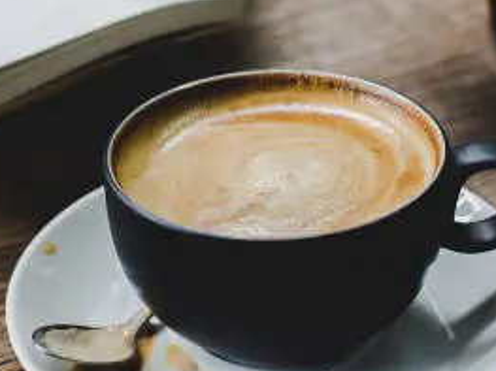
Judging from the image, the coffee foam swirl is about 3.9 inches long.
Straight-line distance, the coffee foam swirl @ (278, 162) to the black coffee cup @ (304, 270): 2.1 inches.
